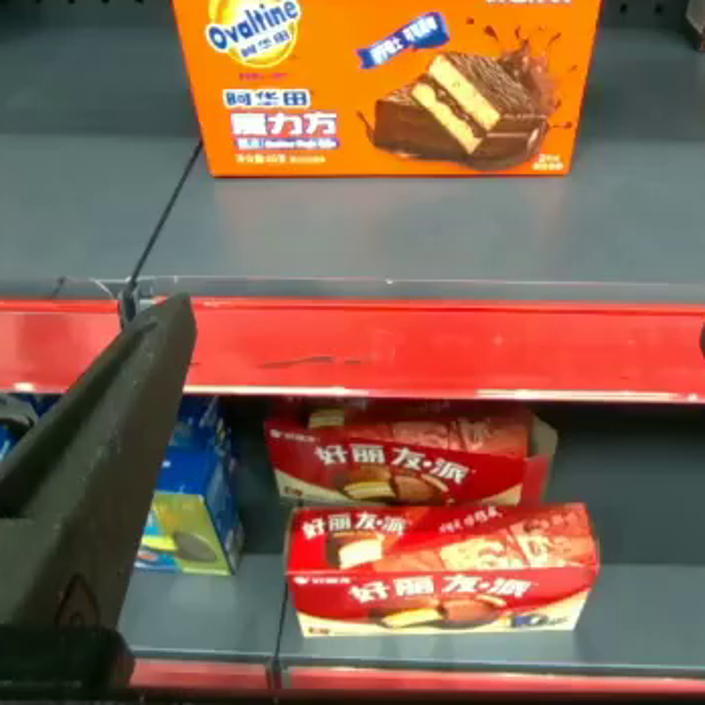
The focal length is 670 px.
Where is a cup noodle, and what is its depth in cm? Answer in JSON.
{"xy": [464, 570], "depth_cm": 49.6}
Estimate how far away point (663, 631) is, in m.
0.560
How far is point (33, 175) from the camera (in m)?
0.332
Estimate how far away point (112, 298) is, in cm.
26.8
